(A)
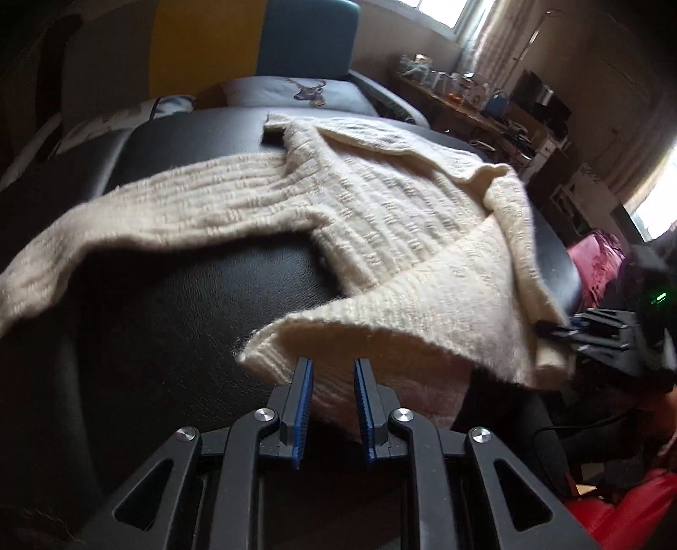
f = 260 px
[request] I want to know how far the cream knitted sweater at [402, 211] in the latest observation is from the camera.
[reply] about 271 mm
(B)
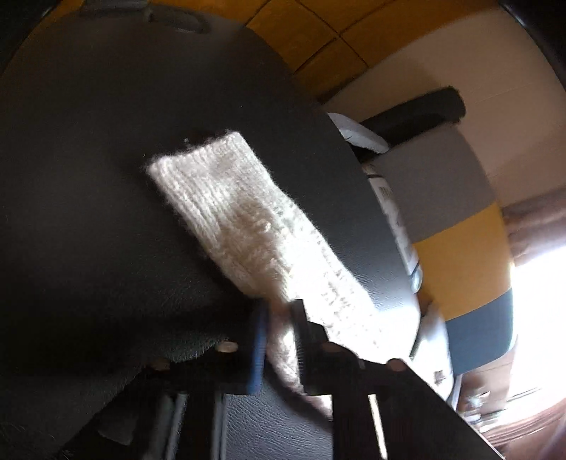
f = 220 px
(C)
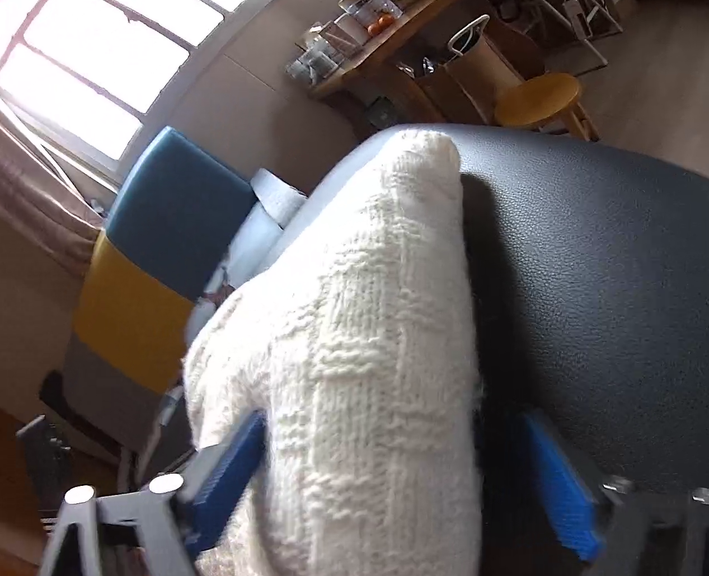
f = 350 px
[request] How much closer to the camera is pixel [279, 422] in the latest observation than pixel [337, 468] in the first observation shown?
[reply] 52 mm
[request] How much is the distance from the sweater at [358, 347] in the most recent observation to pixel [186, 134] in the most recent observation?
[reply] about 1281 mm
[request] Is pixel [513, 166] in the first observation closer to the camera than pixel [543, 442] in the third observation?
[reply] no
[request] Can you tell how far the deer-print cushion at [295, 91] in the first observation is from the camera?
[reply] about 608 mm
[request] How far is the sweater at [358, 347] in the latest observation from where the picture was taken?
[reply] about 94 mm
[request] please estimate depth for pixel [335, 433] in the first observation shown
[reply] about 158 mm
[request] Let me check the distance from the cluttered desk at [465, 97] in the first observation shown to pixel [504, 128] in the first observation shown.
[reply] about 397 mm
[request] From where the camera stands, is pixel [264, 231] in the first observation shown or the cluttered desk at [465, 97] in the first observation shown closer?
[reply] pixel [264, 231] in the first observation shown
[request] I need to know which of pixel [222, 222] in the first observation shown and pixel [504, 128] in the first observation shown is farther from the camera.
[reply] pixel [504, 128] in the first observation shown
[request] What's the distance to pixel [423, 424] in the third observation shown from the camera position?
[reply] about 85 mm
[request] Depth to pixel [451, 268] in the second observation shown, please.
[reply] about 641 mm
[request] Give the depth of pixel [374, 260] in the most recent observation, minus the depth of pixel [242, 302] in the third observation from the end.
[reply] -69 mm
